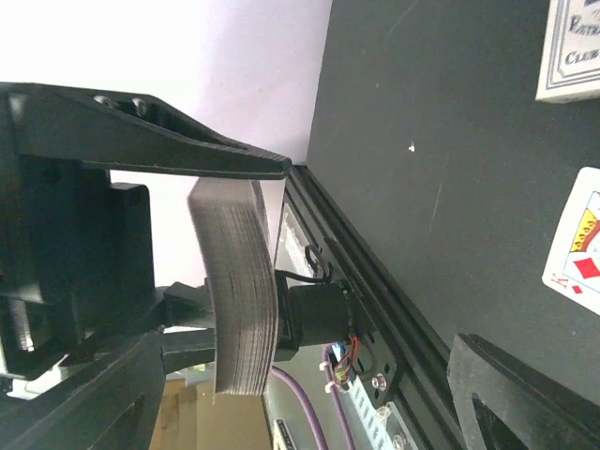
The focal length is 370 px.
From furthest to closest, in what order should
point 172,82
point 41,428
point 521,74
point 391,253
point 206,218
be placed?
point 172,82 > point 391,253 > point 521,74 > point 206,218 > point 41,428

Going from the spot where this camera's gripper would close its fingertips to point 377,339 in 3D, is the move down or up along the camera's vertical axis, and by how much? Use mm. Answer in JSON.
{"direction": "down", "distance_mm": 69}

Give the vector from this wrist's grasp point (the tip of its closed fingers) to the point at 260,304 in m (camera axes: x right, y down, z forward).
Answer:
(-0.012, -0.013, 0.001)

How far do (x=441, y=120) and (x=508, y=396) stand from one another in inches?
9.26

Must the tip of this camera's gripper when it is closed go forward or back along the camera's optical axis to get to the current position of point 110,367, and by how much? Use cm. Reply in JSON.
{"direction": "back", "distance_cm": 2.4}

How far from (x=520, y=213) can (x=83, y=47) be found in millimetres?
535

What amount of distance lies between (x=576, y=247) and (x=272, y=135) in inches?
19.26

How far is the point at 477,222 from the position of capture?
0.233 meters

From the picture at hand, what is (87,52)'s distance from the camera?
0.478m

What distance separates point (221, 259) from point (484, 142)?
200 millimetres

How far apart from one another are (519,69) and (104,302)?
0.240 meters

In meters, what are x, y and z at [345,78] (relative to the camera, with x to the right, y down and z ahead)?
(0.056, -0.169, 0.418)

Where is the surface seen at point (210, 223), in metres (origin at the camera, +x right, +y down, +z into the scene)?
(-0.021, -0.001, 0.092)

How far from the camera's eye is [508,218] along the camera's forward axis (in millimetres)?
211

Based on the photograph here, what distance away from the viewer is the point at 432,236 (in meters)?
0.277

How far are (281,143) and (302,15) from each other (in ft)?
0.628

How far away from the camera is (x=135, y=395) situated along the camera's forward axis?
0.080 metres

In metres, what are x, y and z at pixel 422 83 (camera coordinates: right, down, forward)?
(0.099, -0.111, 0.286)

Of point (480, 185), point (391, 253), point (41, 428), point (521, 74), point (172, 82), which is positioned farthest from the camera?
point (172, 82)

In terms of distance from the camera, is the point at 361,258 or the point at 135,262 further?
the point at 361,258

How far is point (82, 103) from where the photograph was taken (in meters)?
0.105

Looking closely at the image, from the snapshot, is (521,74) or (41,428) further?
(521,74)

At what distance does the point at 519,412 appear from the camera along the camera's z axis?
6.4 cm

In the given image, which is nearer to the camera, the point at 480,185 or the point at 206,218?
the point at 206,218

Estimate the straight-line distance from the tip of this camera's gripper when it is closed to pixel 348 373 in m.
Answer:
0.316

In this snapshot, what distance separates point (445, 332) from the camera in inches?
10.37

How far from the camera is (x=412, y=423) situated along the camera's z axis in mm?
298
